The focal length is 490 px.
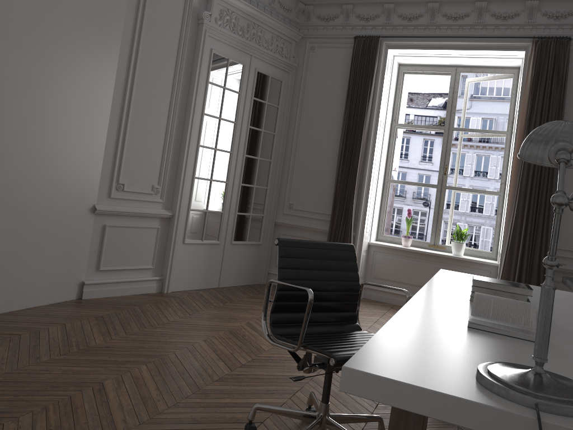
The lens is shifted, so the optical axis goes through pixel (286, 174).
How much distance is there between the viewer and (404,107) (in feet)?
30.2

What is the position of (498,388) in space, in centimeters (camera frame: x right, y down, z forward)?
(48, 48, 111)

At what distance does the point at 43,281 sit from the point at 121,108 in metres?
1.59

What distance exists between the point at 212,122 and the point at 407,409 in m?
4.39

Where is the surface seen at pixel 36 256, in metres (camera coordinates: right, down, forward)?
(-1.92, 0.62, 3.79)

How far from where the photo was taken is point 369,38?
19.2 ft

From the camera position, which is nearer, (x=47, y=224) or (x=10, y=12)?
(x=10, y=12)

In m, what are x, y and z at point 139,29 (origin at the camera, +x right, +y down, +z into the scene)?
(-1.34, -1.32, 4.50)

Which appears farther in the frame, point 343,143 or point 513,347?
point 343,143

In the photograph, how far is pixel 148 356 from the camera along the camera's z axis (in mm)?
3114

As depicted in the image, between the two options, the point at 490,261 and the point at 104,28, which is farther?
the point at 490,261

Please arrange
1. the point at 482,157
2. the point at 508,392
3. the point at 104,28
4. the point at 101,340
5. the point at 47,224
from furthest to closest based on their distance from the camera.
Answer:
1. the point at 482,157
2. the point at 104,28
3. the point at 47,224
4. the point at 101,340
5. the point at 508,392

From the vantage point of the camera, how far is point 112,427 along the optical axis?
2.20 metres

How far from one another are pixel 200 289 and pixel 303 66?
2.99 meters

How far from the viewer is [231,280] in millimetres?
5650

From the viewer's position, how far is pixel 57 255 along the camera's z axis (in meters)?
3.99

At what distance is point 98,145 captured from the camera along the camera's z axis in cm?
425

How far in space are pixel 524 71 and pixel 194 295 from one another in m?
4.18

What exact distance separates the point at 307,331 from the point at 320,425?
1.32 feet

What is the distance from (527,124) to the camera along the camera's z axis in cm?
511

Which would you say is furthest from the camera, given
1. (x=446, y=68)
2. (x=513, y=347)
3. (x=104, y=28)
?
(x=446, y=68)

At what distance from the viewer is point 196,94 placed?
4995 mm

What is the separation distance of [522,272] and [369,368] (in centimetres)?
446
